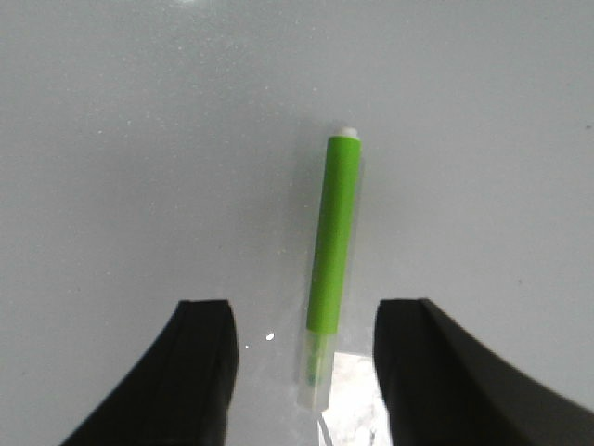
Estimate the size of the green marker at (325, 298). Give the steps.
True size ≈ 13.8 cm
Endpoints: (312, 409), (346, 127)
Size in the image = √((346 - 312)² + (409 - 127)²) = 284 px
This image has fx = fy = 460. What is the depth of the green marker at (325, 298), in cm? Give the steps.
Distance = focal length · true size / size in the image = 460 · 13.8 / 284 = 22.4 cm
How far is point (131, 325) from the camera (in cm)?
22.4
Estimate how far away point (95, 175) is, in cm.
22.7
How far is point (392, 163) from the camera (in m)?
0.226
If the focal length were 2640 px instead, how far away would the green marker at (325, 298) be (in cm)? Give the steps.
Distance = focal length · true size / size in the image = 2640 · 13.8 / 284 = 128.3 cm
